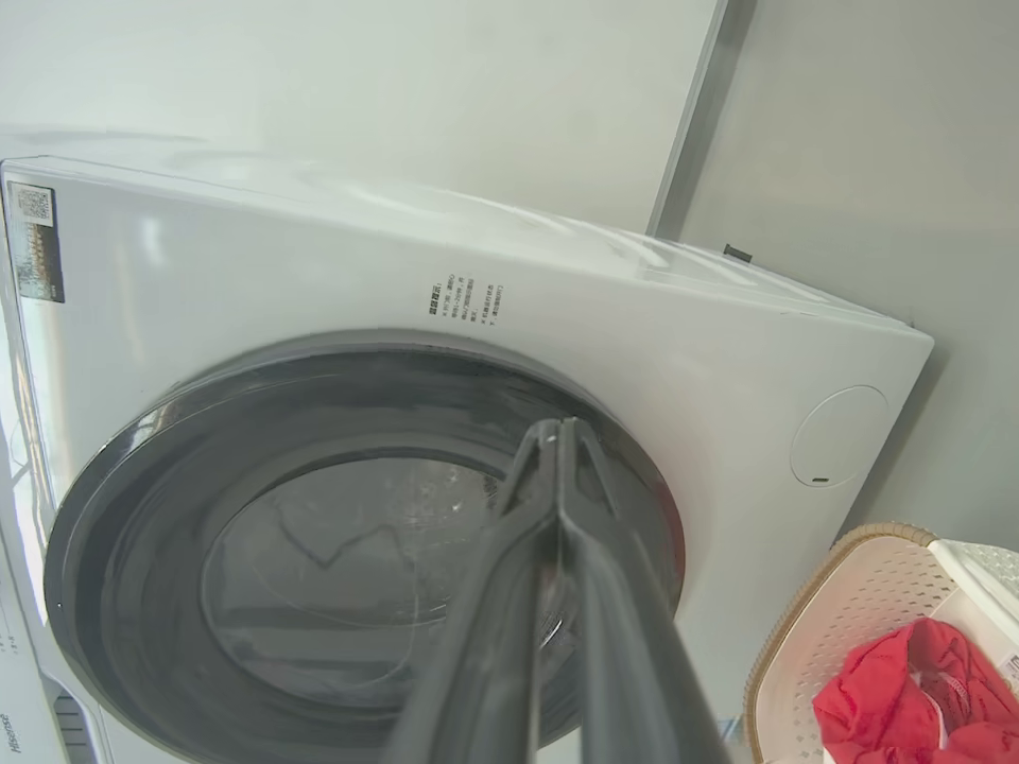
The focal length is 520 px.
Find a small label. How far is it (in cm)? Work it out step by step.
Location: (36, 256)
Opposite edges: (29, 186), (40, 298)
Size in the image = √((40 - 29)² + (298 - 186)²) = 113 px
Real size ≈ 6.2 cm
Depth = focal length · real size / size in the image = 520 · 6.2 / 113 = 28.5 cm
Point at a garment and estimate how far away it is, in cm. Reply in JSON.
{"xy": [871, 707], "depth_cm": 42.7}
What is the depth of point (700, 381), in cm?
42.5
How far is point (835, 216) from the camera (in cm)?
64.3
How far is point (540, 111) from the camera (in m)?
0.84
